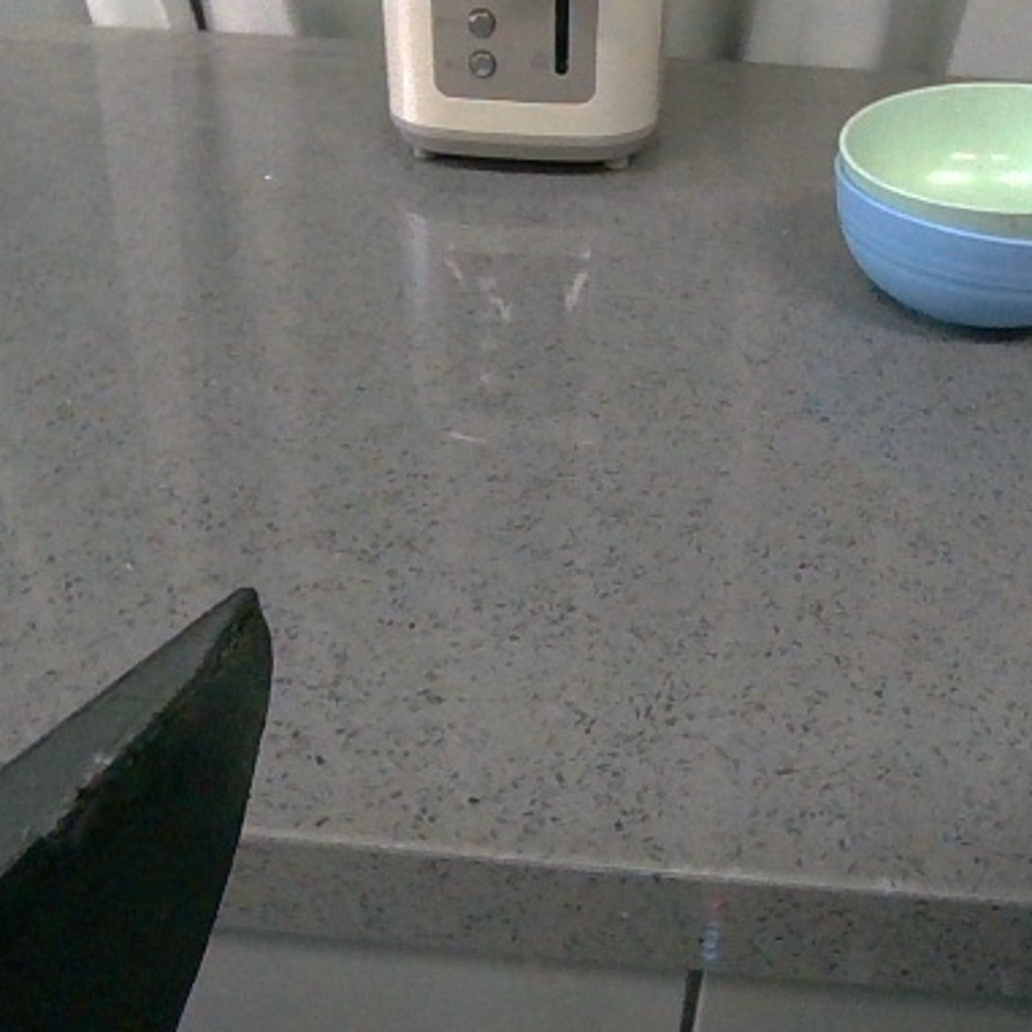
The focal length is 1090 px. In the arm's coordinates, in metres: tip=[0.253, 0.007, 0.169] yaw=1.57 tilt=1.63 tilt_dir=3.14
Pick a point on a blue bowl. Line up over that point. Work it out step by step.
Blue bowl: pixel (962, 277)
Where the gripper would land: below the image
Offset right in the image ≈ 0.133 m
Offset up in the image ≈ 0.316 m
Image right, in the arm's axes = (cos(yaw), sin(yaw)) = (cos(1.57), sin(1.57)) = (0.001, 1.000)
Image up, in the arm's axes = (-sin(yaw), cos(yaw)) = (-1.000, 0.001)
Move = offset right · image right + offset up · image up = 0.133 · (0.001, 1.000) + 0.316 · (-1.000, 0.001) = (-0.316, 0.133) m
New position = tip + move = (0.253, 0.007) + (-0.316, 0.133) = (-0.063, 0.140) m
Length of the move = √((-0.316)² + 0.133²) = 0.343 m
Lined up already (within 0.02 m)? 0.343 ≥ 0.02, so no
